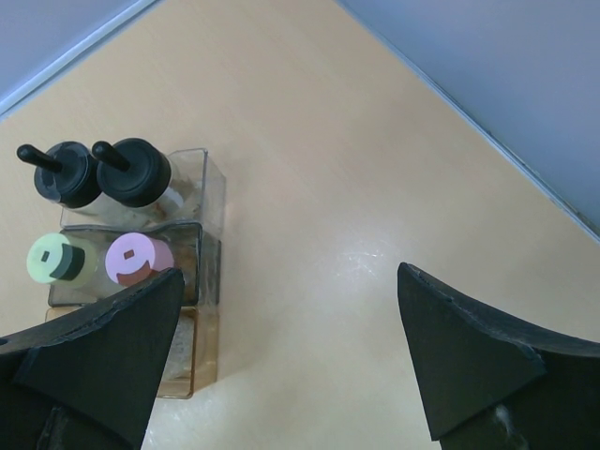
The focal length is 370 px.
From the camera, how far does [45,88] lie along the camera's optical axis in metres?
0.532

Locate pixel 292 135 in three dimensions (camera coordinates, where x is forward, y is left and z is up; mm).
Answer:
(443, 11, 110)

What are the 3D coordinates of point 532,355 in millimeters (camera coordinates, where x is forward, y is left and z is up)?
(61, -39, -21)

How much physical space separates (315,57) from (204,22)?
0.172 meters

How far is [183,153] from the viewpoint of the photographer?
0.389 metres

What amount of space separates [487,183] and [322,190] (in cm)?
17.6

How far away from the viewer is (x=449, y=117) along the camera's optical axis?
417 millimetres

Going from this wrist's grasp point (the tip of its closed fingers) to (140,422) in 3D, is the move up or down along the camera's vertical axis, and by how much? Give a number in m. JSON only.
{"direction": "down", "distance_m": 0.039}

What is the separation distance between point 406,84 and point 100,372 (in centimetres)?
43.8

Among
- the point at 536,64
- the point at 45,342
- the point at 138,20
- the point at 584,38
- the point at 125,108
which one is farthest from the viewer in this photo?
the point at 138,20

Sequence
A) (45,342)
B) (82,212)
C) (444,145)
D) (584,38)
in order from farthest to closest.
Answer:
(444,145) > (82,212) > (584,38) > (45,342)

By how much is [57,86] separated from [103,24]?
114 mm

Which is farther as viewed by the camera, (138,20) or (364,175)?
(138,20)

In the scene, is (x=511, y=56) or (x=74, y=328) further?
(x=511, y=56)

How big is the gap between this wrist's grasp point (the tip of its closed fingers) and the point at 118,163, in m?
0.239

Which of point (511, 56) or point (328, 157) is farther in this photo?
point (328, 157)

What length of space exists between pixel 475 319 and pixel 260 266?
0.332 m

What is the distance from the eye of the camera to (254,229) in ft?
1.377

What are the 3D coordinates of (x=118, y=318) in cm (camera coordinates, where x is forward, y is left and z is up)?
(9.9, 4.9, -2.4)

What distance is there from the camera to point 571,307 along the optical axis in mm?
348

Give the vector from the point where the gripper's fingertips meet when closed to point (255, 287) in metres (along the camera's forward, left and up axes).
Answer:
(0.253, 0.045, -0.045)

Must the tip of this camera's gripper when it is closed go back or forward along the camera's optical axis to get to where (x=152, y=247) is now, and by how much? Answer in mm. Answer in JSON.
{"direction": "forward", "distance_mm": 164}

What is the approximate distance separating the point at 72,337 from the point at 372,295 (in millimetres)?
327

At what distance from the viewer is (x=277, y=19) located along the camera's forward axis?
491mm

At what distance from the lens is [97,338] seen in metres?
0.089

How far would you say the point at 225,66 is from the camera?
48.5 cm

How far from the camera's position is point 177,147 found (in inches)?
18.24
